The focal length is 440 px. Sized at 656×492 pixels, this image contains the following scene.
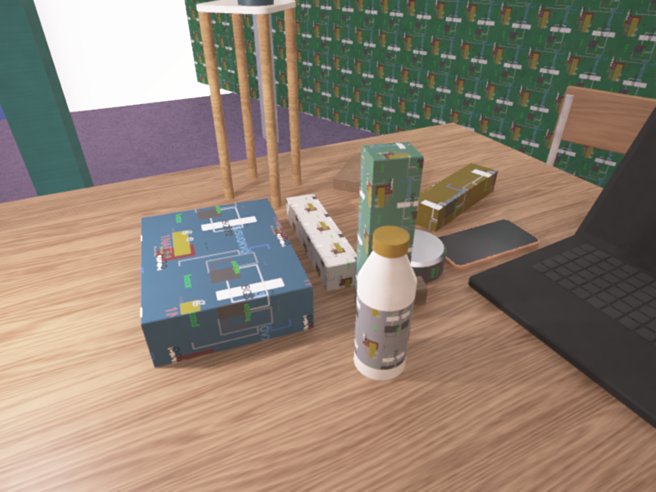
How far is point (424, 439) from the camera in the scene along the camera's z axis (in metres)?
0.374

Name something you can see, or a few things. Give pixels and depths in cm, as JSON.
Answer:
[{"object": "bottle", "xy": [384, 306], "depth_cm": 37.3}, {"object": "box", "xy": [454, 195], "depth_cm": 66.5}]

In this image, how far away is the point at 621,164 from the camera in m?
0.589

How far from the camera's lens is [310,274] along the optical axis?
566 mm

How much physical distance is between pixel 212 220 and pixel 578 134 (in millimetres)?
1710

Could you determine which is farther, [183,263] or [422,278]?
[422,278]

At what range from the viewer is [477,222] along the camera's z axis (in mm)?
675

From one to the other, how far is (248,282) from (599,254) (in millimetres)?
460

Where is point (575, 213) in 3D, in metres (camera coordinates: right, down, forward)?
(0.393, -0.051, 0.698)

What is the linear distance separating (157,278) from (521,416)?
377 millimetres

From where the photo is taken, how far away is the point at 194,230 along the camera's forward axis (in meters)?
0.541

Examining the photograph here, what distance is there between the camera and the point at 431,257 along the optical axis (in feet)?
1.763

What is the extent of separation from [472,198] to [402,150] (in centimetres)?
34.6

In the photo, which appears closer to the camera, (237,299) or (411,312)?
(411,312)

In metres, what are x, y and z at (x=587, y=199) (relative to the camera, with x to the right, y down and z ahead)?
(0.436, -0.078, 0.738)

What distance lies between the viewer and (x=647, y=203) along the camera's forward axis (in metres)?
0.560

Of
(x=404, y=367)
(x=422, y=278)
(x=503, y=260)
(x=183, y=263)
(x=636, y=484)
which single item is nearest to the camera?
(x=636, y=484)

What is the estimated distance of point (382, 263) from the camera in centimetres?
36.4
